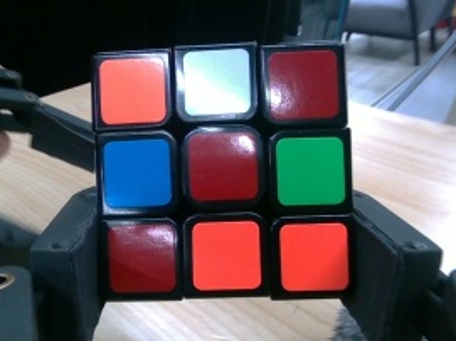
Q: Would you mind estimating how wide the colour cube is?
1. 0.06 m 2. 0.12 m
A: 1. 0.06 m
